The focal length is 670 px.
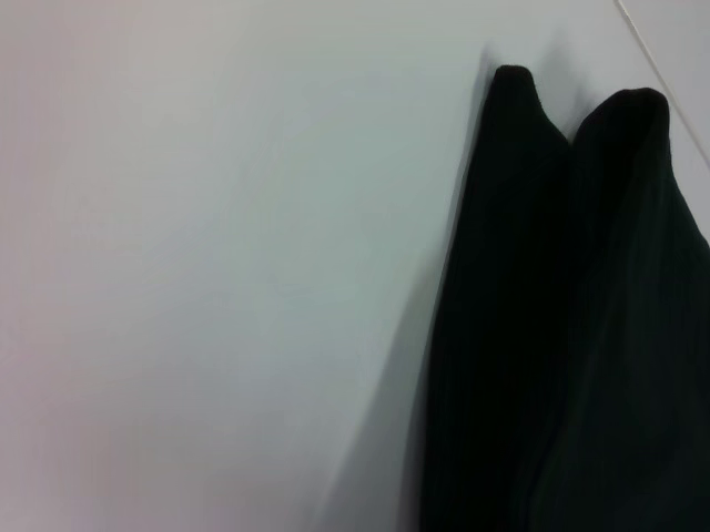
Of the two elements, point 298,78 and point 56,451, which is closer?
point 56,451

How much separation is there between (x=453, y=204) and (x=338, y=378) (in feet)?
0.25

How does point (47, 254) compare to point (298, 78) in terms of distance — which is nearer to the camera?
point (47, 254)

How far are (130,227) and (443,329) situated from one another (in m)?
0.11

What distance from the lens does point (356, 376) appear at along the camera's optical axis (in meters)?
0.18

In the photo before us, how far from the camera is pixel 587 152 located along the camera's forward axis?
0.843ft

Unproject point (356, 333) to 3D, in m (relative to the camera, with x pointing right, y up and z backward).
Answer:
(0.003, -0.018, -0.186)

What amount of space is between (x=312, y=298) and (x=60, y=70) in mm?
78

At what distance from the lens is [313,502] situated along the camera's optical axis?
0.17 metres

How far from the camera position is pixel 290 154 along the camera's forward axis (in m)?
0.17

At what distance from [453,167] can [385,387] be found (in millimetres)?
78

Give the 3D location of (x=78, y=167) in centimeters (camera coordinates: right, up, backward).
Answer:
(-5.4, 2.0, -13.6)

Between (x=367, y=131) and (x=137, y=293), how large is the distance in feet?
0.28

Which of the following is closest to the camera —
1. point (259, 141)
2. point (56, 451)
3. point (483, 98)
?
point (56, 451)

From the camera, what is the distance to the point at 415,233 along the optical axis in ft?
0.68

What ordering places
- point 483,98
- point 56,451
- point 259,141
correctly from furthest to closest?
point 483,98, point 259,141, point 56,451

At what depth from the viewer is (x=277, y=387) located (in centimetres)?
16.5

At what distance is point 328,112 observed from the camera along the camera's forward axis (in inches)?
7.35

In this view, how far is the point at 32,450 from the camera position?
0.12 metres

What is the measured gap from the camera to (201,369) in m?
0.15

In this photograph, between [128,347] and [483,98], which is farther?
[483,98]

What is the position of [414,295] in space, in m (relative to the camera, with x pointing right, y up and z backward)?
(0.020, -0.008, -0.204)

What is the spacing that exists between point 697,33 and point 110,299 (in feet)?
1.29
